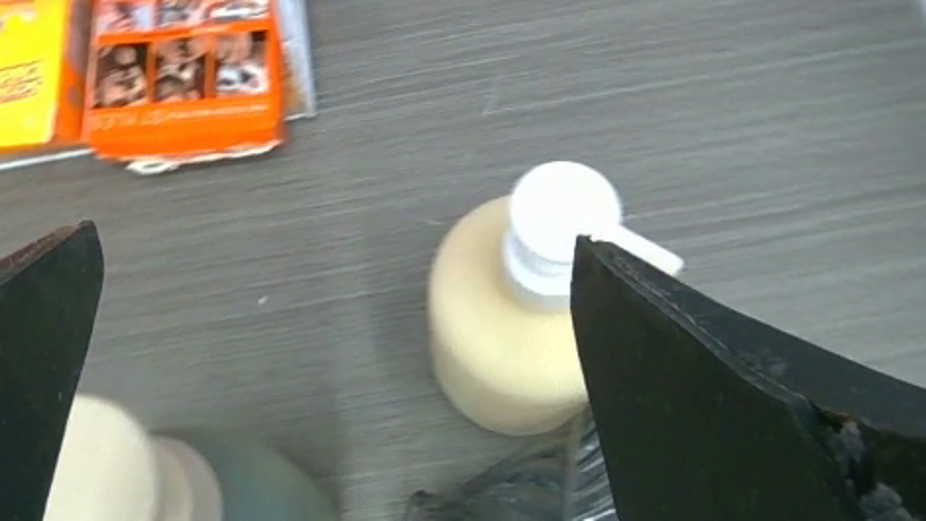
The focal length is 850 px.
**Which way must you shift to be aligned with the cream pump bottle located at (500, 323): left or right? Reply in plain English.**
Right!

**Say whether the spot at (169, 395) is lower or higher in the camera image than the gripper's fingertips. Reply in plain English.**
In the camera image, the spot at (169, 395) appears lower than the gripper's fingertips.

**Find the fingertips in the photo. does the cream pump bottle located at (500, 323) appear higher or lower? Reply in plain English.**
The cream pump bottle located at (500, 323) is lower in the photo.

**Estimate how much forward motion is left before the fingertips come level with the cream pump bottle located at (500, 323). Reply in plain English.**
5.8 cm.

